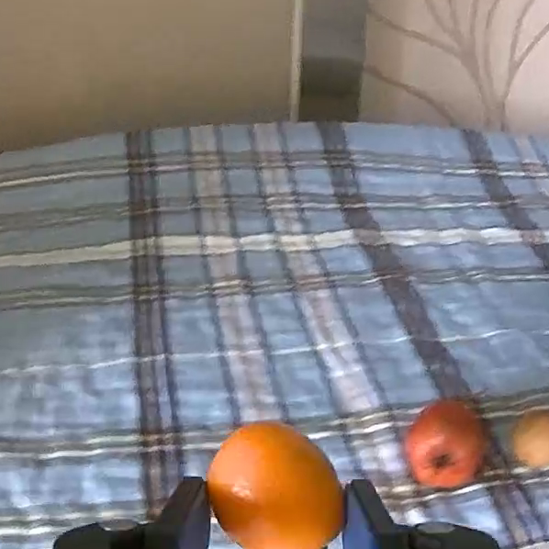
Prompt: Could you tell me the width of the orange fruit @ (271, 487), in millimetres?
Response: Side to side, the width of the orange fruit @ (271, 487) is about 31 millimetres.

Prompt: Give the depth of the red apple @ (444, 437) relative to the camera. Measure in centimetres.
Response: The z-distance from the camera to the red apple @ (444, 437) is 23.9 centimetres.

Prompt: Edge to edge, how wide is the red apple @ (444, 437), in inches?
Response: Measured across, the red apple @ (444, 437) comes to 1.2 inches.

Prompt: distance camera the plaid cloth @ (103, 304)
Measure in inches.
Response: Seen from the camera, the plaid cloth @ (103, 304) lies at a depth of 13.1 inches.

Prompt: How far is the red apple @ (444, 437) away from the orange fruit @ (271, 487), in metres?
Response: A straight line from the red apple @ (444, 437) to the orange fruit @ (271, 487) would be 0.116 metres long.

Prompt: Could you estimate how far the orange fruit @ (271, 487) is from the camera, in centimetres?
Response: In camera coordinates, the orange fruit @ (271, 487) has a depth of 14.0 centimetres.

